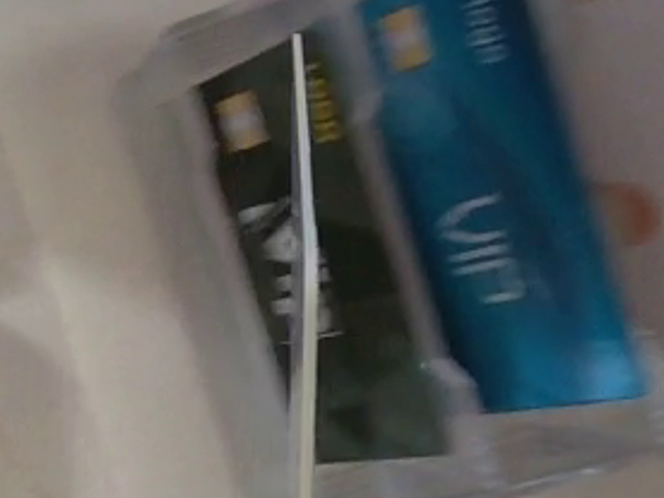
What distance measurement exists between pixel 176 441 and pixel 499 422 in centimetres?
7.8

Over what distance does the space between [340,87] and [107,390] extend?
94 millimetres

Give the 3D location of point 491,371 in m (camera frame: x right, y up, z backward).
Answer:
(0.032, -0.024, -0.188)

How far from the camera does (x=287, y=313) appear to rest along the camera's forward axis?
0.649 ft

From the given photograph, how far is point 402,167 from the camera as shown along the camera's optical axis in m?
0.19

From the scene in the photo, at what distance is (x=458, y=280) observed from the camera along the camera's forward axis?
0.19 metres

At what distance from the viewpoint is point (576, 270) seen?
0.568 ft

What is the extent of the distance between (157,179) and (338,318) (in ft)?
0.19

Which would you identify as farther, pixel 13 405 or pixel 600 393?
pixel 13 405

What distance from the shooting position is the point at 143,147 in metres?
0.22

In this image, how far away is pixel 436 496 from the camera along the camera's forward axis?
180 millimetres

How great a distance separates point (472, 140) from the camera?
0.588 feet

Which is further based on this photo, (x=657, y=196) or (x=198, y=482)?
(x=198, y=482)

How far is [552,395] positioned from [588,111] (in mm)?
54

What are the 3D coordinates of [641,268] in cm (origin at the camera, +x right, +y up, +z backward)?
(5.9, -0.4, -18.2)

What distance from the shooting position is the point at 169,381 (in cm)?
22.1
